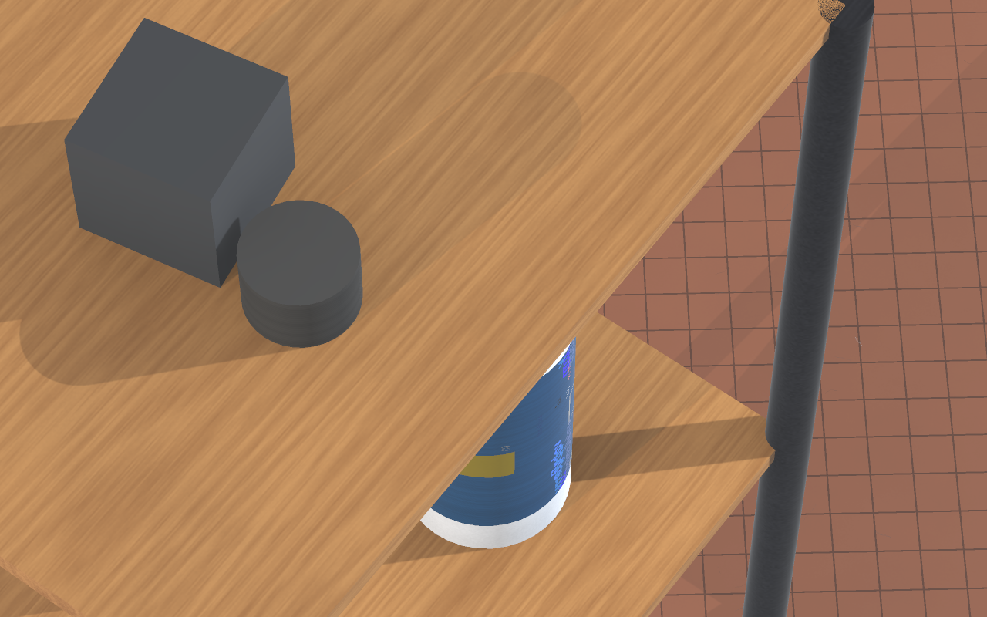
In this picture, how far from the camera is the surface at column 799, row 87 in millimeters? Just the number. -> 1822
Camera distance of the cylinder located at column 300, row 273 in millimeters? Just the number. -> 936
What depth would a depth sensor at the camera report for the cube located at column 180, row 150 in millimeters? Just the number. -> 931
